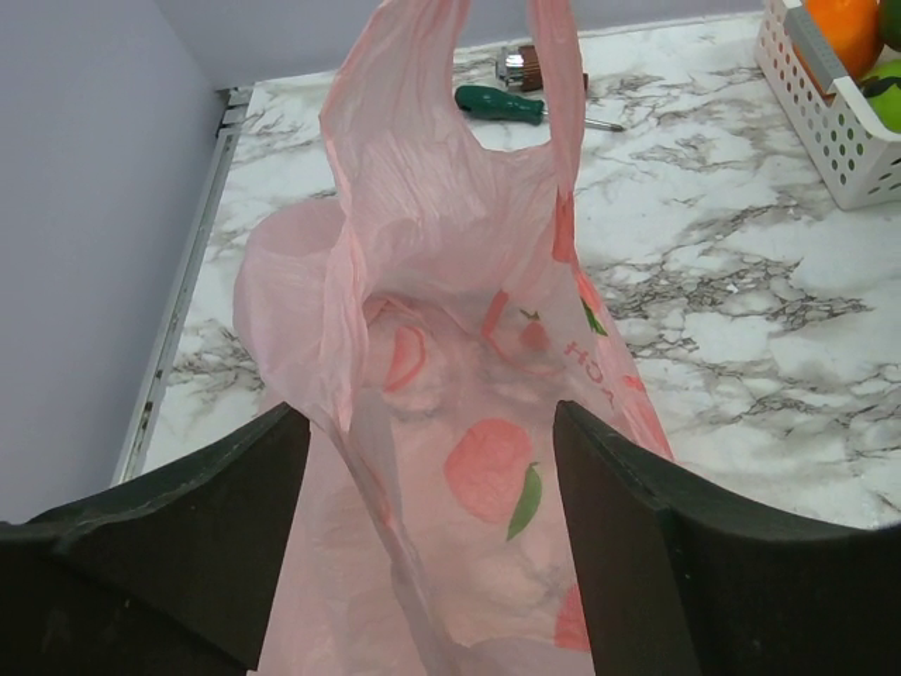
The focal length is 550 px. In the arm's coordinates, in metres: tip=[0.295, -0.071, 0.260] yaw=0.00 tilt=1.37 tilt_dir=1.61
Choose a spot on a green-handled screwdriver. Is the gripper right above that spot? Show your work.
Green-handled screwdriver: at (507, 104)
Going straight down, the gripper lands at: (509, 546)
Offset right in the picture ≈ 0.019 m
Offset up in the picture ≈ 0.387 m
Picture right, in the arm's axes = (cos(yaw), sin(yaw)) = (cos(0.00), sin(0.00)) = (1.000, 0.000)
Picture up, in the arm's axes = (-sin(yaw), cos(yaw)) = (0.000, 1.000)
Move = offset right * picture right + offset up * picture up = 0.019 * (1.000, 0.000) + 0.387 * (0.000, 1.000) = (0.019, 0.387) m
Goal = tip + move = (0.295, -0.071) + (0.019, 0.387) = (0.314, 0.316) m
Distance to move = sqrt(0.019^2 + 0.387^2) = 0.387 m
Lined up (within 0.02 m)? 0.387 >= 0.02, so no
